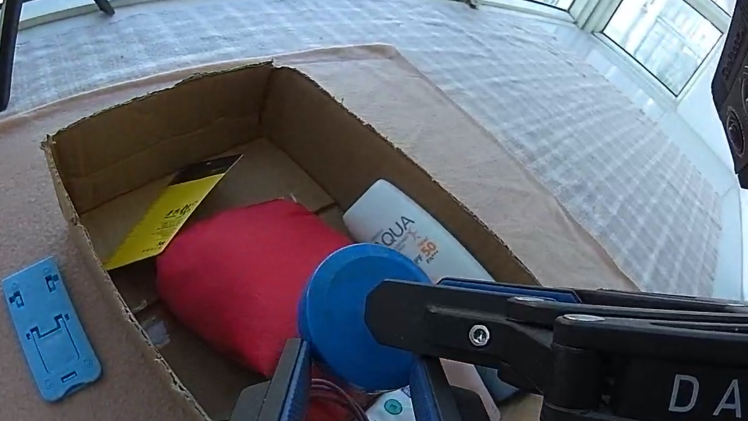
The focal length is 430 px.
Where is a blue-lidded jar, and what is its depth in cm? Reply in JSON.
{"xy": [360, 313], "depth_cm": 12.5}
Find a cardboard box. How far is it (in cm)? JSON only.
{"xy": [234, 93], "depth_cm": 26.0}
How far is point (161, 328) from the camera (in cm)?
19.7
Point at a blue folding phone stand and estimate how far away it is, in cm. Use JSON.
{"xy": [50, 328], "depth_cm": 17.2}
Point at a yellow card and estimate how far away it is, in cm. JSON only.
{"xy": [172, 212], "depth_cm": 21.2}
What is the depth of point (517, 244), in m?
0.33
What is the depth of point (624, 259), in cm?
38.5
